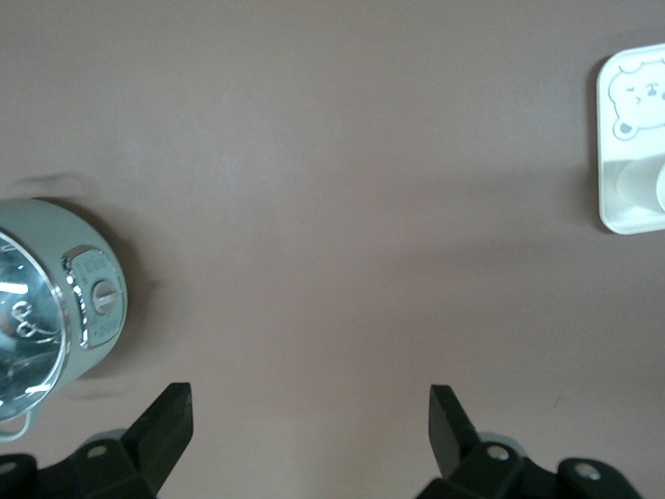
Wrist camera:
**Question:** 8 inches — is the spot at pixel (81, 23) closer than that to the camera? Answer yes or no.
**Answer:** no

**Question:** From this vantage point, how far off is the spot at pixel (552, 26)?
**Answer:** 18.9 inches

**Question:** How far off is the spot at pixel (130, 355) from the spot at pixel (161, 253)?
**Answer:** 6.4 inches

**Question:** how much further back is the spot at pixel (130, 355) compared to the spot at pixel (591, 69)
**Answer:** 3.6 inches

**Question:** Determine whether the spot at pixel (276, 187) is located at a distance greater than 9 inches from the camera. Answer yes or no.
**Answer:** yes

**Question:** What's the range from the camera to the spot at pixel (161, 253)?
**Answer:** 21.6 inches

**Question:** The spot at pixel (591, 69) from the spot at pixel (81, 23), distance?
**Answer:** 24.8 inches

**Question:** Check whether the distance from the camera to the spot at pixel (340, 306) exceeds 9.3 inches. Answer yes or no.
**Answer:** yes

